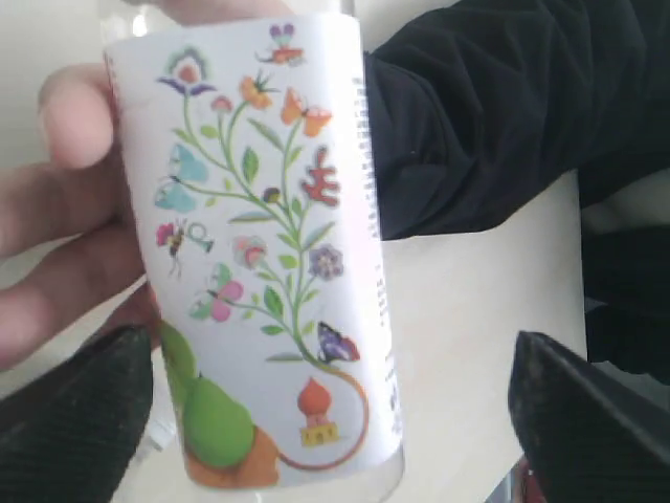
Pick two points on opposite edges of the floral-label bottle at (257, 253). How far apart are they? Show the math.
True span ≈ 5.3 cm
Edge pixels: (145, 266), (379, 240)
Apparent span = √((379 − 145)² + (266 − 240)²) = 235 px
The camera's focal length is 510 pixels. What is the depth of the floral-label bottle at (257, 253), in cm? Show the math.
Distance from the camera = focal length × true span / apparent span = 510 × 5.3 / 235 = 11.5 cm
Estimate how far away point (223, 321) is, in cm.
11.2
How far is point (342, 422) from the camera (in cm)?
11.7
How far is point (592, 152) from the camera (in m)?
0.376
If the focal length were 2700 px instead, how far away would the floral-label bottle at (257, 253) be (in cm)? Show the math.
Distance from the camera = focal length × true span / apparent span = 2700 × 5.3 / 235 = 60.9 cm
